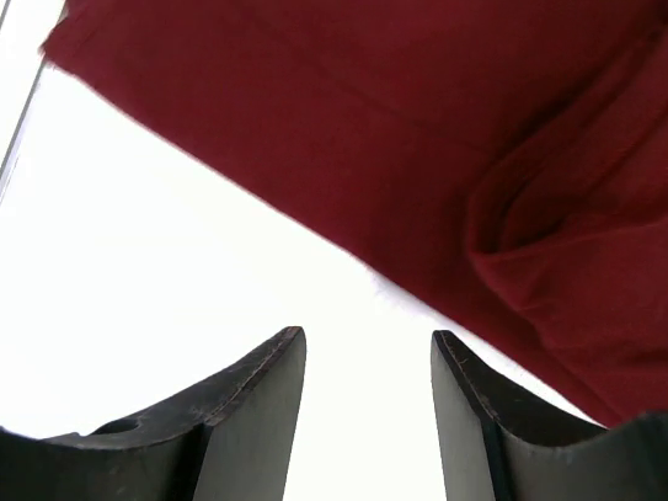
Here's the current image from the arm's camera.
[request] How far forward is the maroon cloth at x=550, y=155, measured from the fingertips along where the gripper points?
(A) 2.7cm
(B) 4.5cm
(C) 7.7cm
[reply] C
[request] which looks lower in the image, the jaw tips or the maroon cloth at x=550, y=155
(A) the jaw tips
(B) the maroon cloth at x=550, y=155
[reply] A
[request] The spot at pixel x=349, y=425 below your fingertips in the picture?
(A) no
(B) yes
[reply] B
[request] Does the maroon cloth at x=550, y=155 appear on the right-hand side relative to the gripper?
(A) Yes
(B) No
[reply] A
